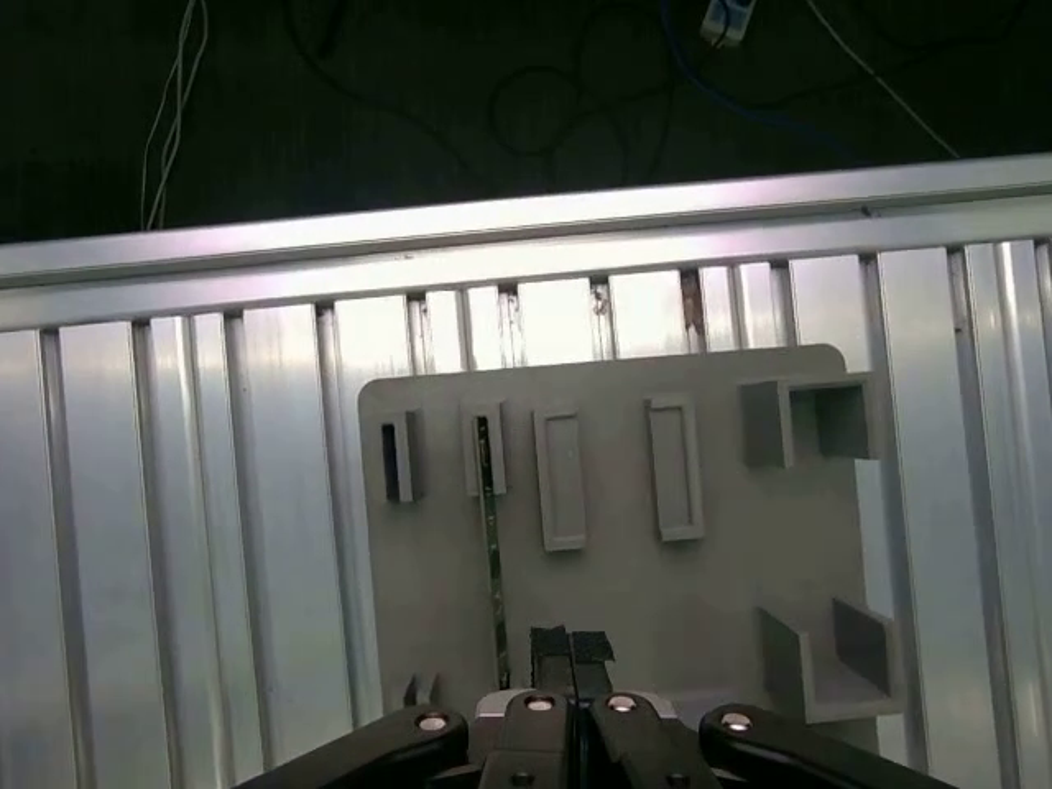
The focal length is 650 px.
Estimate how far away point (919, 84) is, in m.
1.137
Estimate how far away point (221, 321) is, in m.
0.280
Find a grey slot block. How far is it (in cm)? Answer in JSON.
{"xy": [669, 411], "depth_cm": 26.5}
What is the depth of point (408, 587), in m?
0.271
